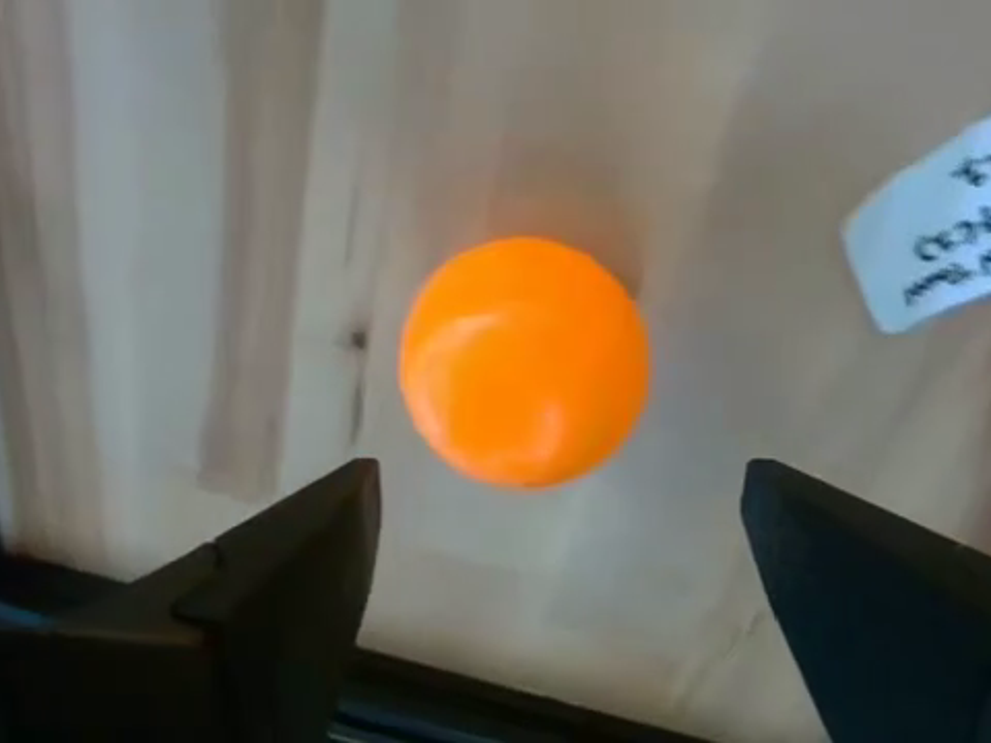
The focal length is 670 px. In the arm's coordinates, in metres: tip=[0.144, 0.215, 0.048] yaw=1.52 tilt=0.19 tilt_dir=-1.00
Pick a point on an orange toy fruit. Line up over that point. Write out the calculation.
Orange toy fruit: pixel (523, 372)
Going straight down, the gripper lands at: (587, 430)
Gap right in the picture ≈ -0.013 m
Gap up in the picture ≈ 0.011 m
Picture right, in the arm's axes = (cos(yaw), sin(yaw)) = (cos(1.52), sin(1.52)) = (0.051, 0.999)
Picture up, in the arm's axes = (-sin(yaw), cos(yaw)) = (-0.999, 0.051)
Move = gap right × picture right + gap up × picture up = -0.013 × (0.051, 0.999) + 0.011 × (-0.999, 0.051) = (-0.012, -0.012) m
New position = tip + move = (0.144, 0.215) + (-0.012, -0.012) = (0.132, 0.203) m
Length of the move = √((-0.012)² + (-0.012)²) = 0.017 m
Lined up before moving (within 0.02 m)? 0.017 < 0.02, so yes
